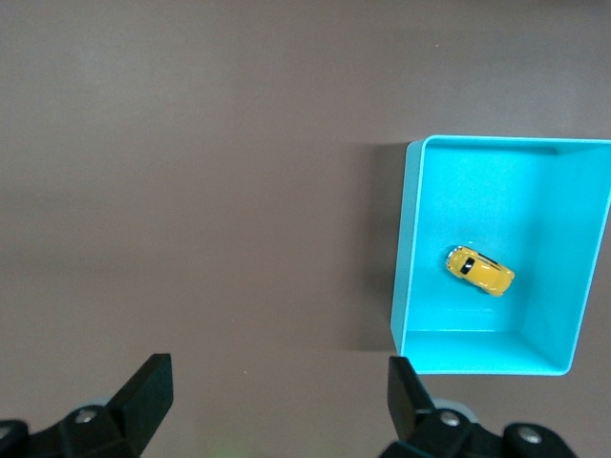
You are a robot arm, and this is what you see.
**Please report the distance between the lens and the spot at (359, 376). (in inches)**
roughly 24.5 in

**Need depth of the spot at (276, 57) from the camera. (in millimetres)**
roughly 499 mm

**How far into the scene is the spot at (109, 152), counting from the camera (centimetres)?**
roughly 52.7 cm

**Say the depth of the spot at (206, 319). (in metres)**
roughly 0.594 m

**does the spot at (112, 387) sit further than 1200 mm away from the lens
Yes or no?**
no

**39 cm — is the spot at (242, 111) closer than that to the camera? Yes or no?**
no

